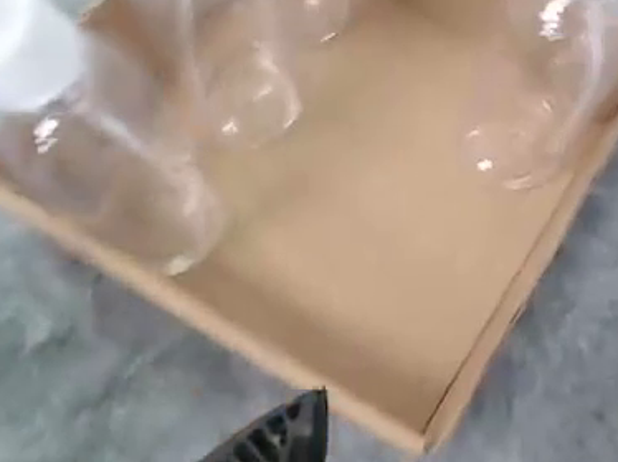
nearest to cam (the spot at (399,259)|the spot at (20,117)): spot at (20,117)
depth of the spot at (133,294) (cm): 27
d(the spot at (58,388), the spot at (399,259)) (cm): 13
camera-to-spot at (554,223) distance (cm): 26
the spot at (230,367) range from camera (cm): 26
true distance the spot at (20,117) to the spot at (554,223) (cm): 17
distance from camera to the spot at (169,360) (cm): 27
